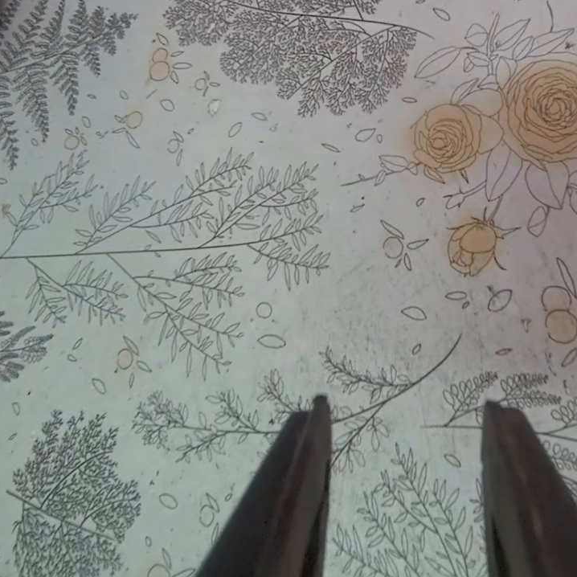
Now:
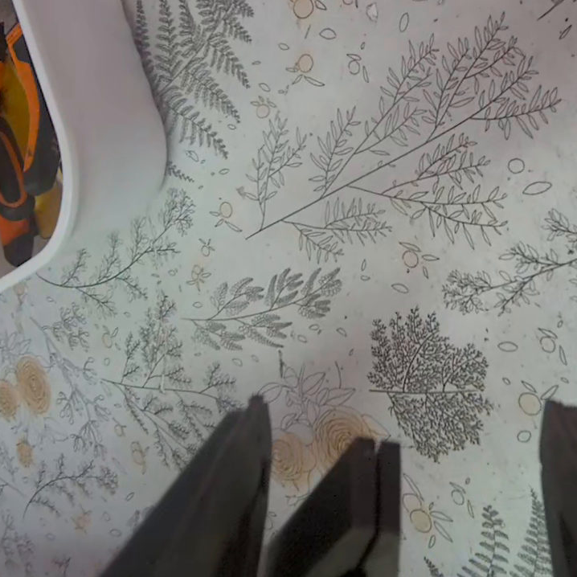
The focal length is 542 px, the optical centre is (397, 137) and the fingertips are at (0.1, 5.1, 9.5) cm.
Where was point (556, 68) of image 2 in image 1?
[336, 236]
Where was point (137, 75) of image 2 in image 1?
out of view
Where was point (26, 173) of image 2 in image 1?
out of view
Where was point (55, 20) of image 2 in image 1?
out of view
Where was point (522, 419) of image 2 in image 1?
out of view
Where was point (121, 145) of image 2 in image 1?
out of view
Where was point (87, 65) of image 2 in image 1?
out of view
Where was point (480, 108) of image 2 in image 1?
[259, 239]
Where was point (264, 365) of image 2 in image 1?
out of view
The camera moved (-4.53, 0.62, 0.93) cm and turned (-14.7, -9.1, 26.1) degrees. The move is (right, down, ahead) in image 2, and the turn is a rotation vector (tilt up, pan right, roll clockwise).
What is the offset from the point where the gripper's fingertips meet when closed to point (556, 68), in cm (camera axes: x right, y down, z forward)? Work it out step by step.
In image 1: (336, 236)
Lens distortion: small
With the camera's turn undone = (336, 236) rotated by (14.7, 9.1, -26.1) degrees = (438, 97)
Parallax in x = 438 − 556 = -118 px
Pixels from centre = 438 − 397 = 41 px
Depth = (focal length × move right − pixels from centre × move ahead) / parallax = (542 × (-4.53) − 41 × 0.93) / (-118) = (-2455.26 − 38.13) / (-118) = -2493.39 / (-118) = 21.1 cm
Right of the camera ≈ 6.2 cm
Down from the camera ≈ -2.5 cm
From the fingertips = (right, down, depth) − fingertips = (6.2, -2.5, 21.1) − (0.1, 5.1, 9.5) = (6.1, -7.6, 11.6) cm
Between the fingers? no
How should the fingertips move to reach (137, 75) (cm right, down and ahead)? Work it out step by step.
In image 1: out of view, so can't triangulate
Estimated depth ≈ 28.9 cm
Right of the camera ≈ -13.8 cm
Down from the camera ≈ -3.1 cm
From the fingertips = (right, down, depth) − fingertips = (-13.8, -3.1, 28.9) − (0.1, 5.1, 9.5) = (-13.9, -8.2, 19.4) cm
Between the fingers? no
